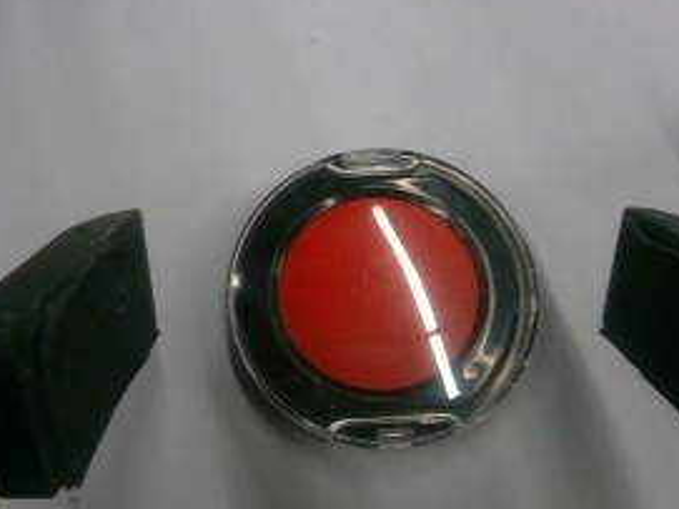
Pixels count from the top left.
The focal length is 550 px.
which of the spot at (414, 352) and the spot at (677, 106) does the camera see from farther away Answer: The spot at (677, 106)
what is distance between the spot at (412, 397) and the spot at (259, 329)
[cm] Answer: About 3.2 cm
30 cm — is the spot at (529, 26) closer than that to the camera? Reply YES or NO. Answer: YES
What distance is there between the spot at (414, 352) and the spot at (677, 106) (cm)? Answer: About 9.2 cm
Would you say the spot at (159, 186) lies more than 9 cm from where the camera is? Reply YES or NO. Answer: YES
Less than 7 cm between the lens and the spot at (251, 58)? Reply YES or NO. Answer: NO
